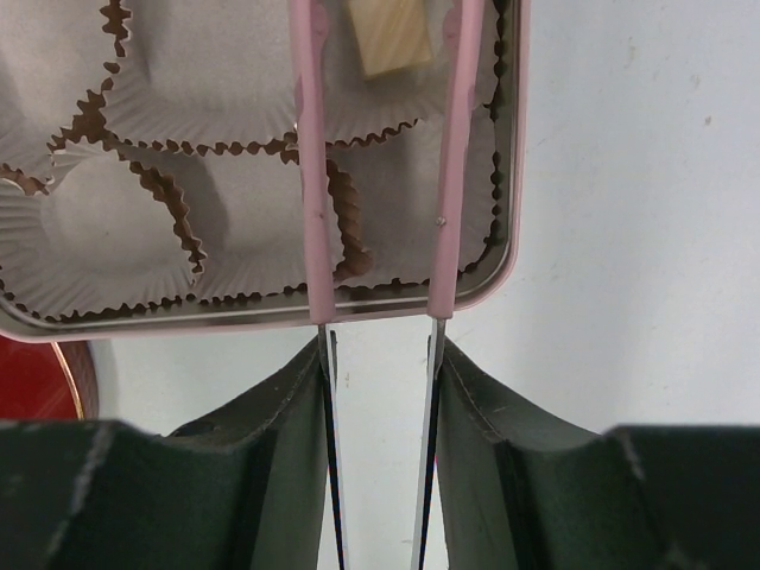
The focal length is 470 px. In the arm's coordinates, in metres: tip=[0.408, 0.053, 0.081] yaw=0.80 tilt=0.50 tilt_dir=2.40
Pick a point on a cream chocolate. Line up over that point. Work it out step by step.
Cream chocolate: pixel (392, 36)
Where the gripper would land: (385, 271)
Gap right in the picture ≈ 0.004 m
Gap up in the picture ≈ 0.090 m
Picture right, in the arm's axes = (cos(yaw), sin(yaw)) = (cos(0.80), sin(0.80)) = (0.697, 0.717)
Picture up, in the arm's axes = (-sin(yaw), cos(yaw)) = (-0.717, 0.697)
Move = gap right × picture right + gap up × picture up = 0.004 × (0.697, 0.717) + 0.090 × (-0.717, 0.697) = (-0.062, 0.066) m
Goal = tip + move = (0.408, 0.053) + (-0.062, 0.066) = (0.346, 0.119) m
Length of the move = √((-0.062)² + 0.066²) = 0.091 m
Already lined up (within 0.02 m)? 0.091 ≥ 0.02, so no
